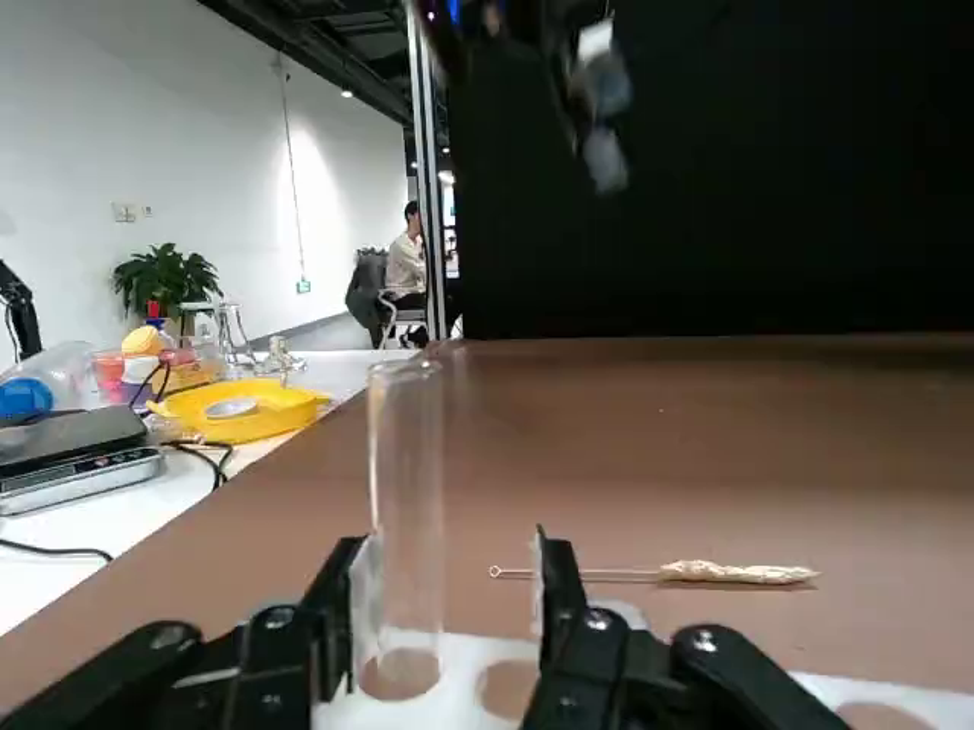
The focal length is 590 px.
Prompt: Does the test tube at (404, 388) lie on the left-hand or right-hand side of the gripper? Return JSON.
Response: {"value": "left"}

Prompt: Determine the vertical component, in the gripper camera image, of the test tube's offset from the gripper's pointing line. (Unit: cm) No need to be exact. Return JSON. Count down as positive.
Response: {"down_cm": -5}

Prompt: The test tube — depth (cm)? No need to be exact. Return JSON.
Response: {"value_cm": 16}

